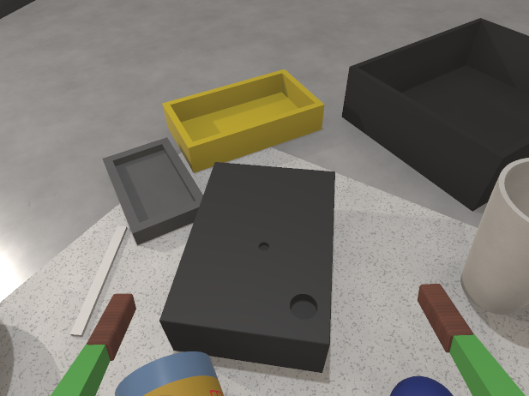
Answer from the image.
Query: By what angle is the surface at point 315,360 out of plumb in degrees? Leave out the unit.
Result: 0
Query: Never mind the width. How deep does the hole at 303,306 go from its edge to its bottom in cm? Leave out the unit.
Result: 0.8
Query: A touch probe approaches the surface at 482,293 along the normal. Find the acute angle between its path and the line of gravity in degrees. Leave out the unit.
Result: 82
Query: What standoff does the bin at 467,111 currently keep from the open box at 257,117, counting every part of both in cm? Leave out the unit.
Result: 3.5
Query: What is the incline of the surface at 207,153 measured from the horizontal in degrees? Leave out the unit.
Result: 90
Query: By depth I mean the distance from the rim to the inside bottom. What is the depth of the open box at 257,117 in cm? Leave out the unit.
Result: 2.6
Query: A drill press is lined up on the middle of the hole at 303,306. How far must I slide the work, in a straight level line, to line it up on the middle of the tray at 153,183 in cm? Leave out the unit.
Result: 20.3
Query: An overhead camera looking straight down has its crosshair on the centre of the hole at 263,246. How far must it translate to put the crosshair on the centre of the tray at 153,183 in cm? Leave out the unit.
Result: 15.2
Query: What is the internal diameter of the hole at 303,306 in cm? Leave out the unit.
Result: 1.8
